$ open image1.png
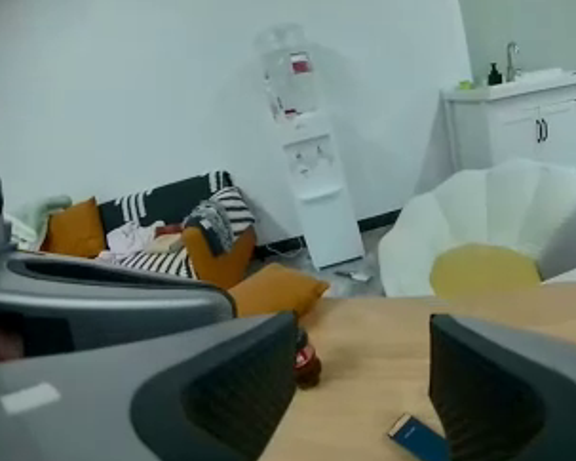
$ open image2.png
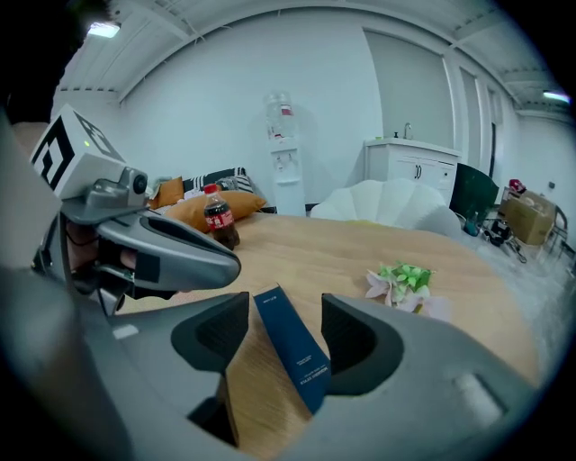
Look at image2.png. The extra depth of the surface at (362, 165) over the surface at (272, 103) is 375mm.
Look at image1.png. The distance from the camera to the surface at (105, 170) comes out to 1869mm.
